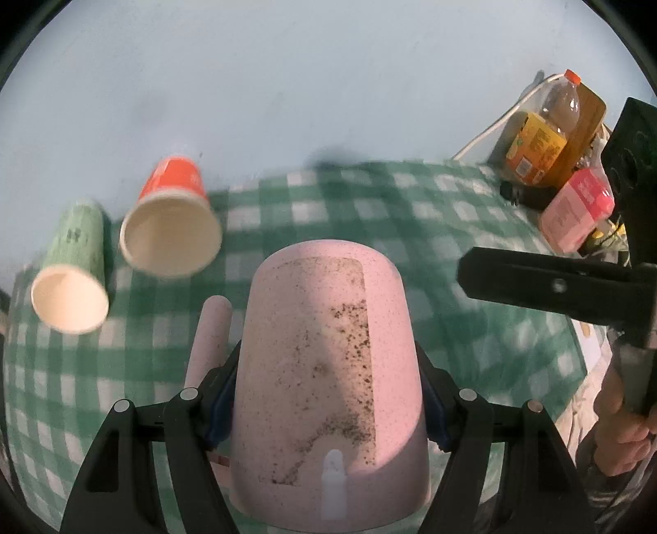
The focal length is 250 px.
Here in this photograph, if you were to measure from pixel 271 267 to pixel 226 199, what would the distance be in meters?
0.211

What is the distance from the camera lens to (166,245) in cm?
19.8

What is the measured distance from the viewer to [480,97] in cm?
24.4

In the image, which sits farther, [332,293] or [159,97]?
[159,97]

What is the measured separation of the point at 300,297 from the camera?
0.241 feet

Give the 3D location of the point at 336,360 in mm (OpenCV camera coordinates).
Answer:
(3, 21, 63)

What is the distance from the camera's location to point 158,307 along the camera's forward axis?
18.8cm

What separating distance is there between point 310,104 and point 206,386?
26.3 cm

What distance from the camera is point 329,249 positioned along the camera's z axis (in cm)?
8.4

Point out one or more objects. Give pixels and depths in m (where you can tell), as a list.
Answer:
- green checked tablecloth (411,214): 0.272 m
- pink cup (325,370): 0.061 m
- orange paper cup (173,218): 0.212 m
- green paper cup (72,267)

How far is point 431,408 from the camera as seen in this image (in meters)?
0.071

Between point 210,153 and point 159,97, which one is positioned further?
point 210,153

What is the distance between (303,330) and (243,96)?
235 millimetres

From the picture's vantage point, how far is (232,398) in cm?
7.2

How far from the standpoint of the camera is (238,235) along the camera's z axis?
23.5 centimetres

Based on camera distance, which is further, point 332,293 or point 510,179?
point 510,179

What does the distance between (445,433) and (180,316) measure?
0.205m

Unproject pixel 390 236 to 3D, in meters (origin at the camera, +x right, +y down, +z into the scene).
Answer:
(0.066, -0.041, 0.252)
